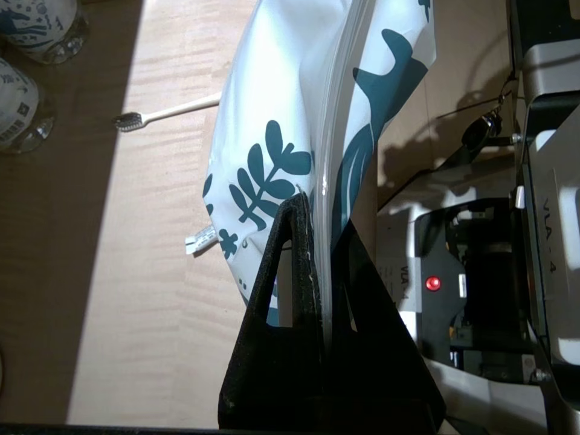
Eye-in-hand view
**Question:** How much distance lies between the printed bag seen at [287, 109] and the spot at pixel [419, 297], point to point in centimetres? No need to be exact.
**Answer:** Looks like 66 centimeters.

**Question:** What distance separates the printed bag seen at [287, 109] from the camera in centimetres? No need to be exact.
**Answer:** Roughly 13 centimeters from the viewpoint.

**Question:** Let me know the depth of the spot at pixel [183, 223]. Report lengths in centimetres. No need to be exact.
**Answer:** It's roughly 29 centimeters from the lens.

**Question:** The spot at pixel [183, 223] from the spot at pixel [42, 280], distance in centimetres? No need to be exact.
**Answer:** They're about 12 centimeters apart.

**Question:** Can you tell how far the spot at pixel [419, 297] is from the camera in centimetres? No need to be exact.
**Answer:** 72 centimeters from the camera.

**Question:** distance from camera to the spot at pixel [403, 130] in centimetres? No need to be exact.
**Answer:** It's 105 centimeters away.

